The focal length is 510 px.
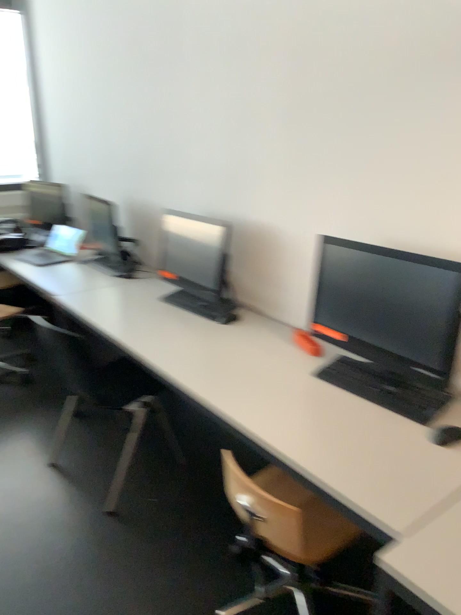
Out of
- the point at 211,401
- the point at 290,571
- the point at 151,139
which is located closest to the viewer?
the point at 211,401

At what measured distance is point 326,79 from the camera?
2020mm

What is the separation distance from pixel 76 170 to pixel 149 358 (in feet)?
10.2

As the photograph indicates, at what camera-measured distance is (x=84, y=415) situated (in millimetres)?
3031

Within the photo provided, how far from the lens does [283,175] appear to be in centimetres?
234

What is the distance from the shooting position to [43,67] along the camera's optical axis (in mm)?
4961

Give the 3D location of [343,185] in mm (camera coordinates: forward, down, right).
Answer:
(2055, -465, 458)

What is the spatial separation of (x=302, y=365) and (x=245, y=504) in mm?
579

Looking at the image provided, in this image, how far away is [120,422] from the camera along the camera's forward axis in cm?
295

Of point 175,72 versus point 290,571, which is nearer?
point 290,571

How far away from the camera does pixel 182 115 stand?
298 centimetres

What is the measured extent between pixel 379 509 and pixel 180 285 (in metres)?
1.92

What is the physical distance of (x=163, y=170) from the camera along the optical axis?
10.8 ft

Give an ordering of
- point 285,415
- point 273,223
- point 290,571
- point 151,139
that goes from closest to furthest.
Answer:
1. point 285,415
2. point 290,571
3. point 273,223
4. point 151,139

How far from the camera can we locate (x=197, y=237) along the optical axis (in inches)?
105

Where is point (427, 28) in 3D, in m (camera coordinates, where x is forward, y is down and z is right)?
(1.64, -0.87, 0.64)

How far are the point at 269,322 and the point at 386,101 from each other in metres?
1.10

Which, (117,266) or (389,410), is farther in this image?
(117,266)

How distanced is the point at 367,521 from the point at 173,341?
1.23m

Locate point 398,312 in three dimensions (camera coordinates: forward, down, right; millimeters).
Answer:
(1690, 38, 559)

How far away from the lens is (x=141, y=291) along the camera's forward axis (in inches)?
115

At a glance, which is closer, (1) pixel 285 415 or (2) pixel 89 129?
(1) pixel 285 415

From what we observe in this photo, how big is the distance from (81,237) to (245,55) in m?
1.98
